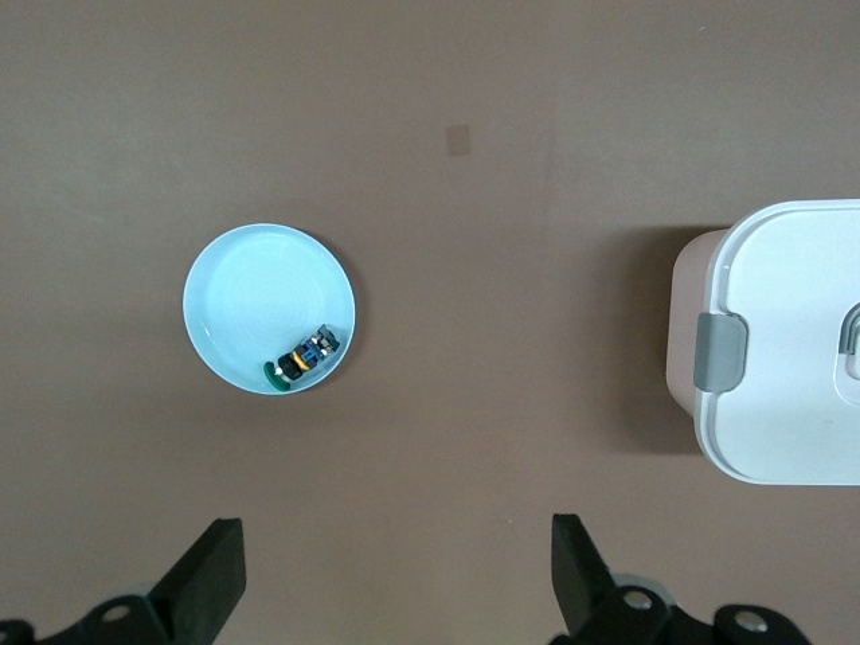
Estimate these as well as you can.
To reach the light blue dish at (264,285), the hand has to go left.
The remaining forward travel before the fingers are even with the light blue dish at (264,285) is 40.7 cm.
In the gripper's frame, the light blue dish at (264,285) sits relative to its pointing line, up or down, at 7.3 cm up.
